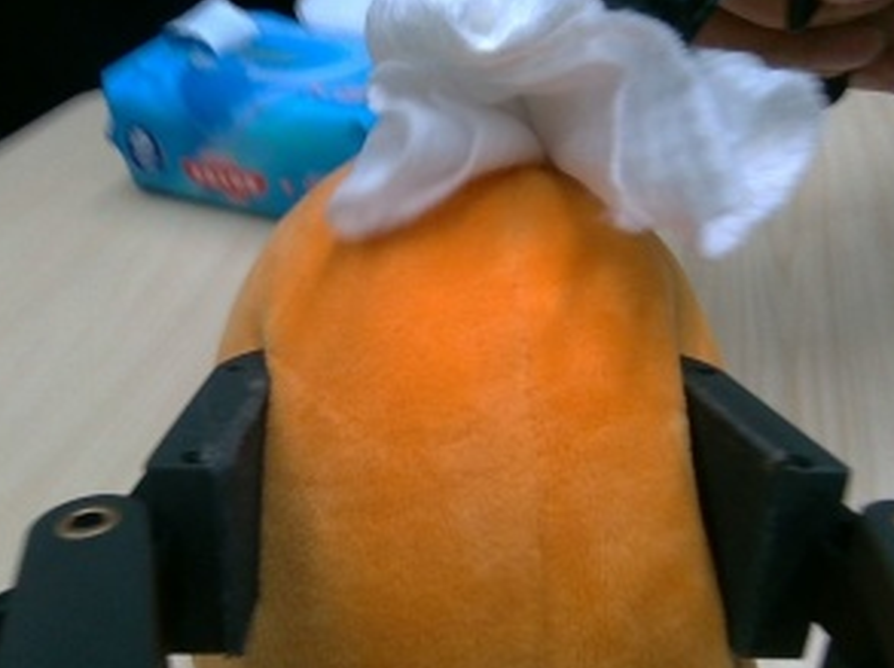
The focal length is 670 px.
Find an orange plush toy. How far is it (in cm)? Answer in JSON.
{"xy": [471, 321], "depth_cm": 7.9}
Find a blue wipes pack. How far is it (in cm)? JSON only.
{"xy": [242, 117], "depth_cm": 32.2}
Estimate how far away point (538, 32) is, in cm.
7.3
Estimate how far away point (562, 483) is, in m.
0.073
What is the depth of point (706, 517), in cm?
8.0
